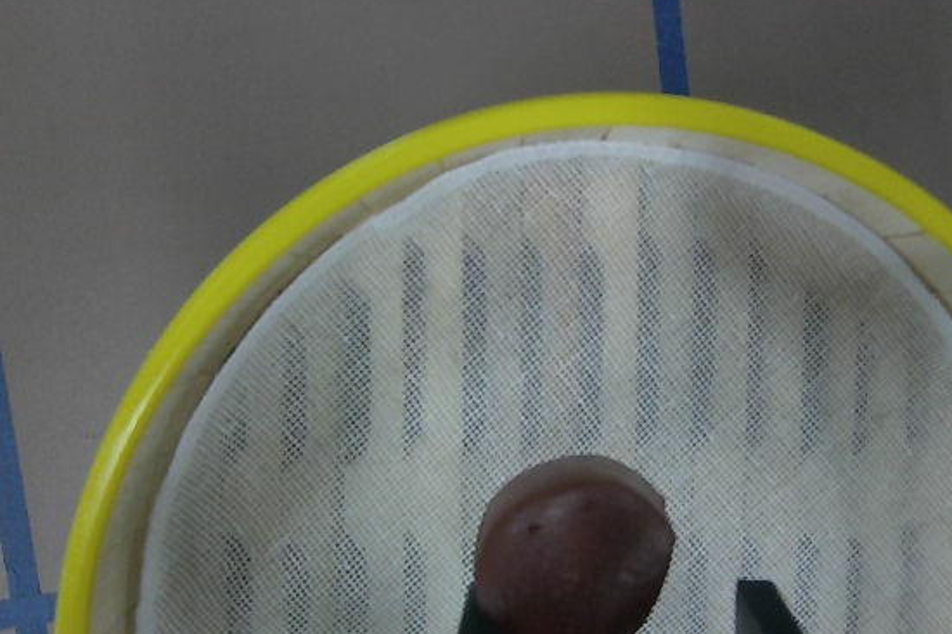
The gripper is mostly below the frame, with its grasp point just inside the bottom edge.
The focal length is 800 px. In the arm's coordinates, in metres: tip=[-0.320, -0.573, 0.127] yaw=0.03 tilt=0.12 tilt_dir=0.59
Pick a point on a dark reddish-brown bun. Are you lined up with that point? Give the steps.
Dark reddish-brown bun: at (575, 555)
Going straight down, the gripper lands at: (620, 628)
Error right in the image ≈ -0.011 m
Error up in the image ≈ 0.023 m
Image right, in the arm's axes = (cos(yaw), sin(yaw)) = (cos(0.03), sin(0.03)) = (1.000, 0.030)
Image up, in the arm's axes = (-sin(yaw), cos(yaw)) = (-0.030, 1.000)
Move = error right × image right + error up × image up = -0.011 × (1.000, 0.030) + 0.023 × (-0.030, 1.000) = (-0.012, 0.023) m
New position = tip + move = (-0.320, -0.573) + (-0.012, 0.023) = (-0.332, -0.550) m
Length of the move = √((-0.012)² + 0.023²) = 0.026 m
Lined up (within 0.02 m)? 0.026 ≥ 0.02, so no
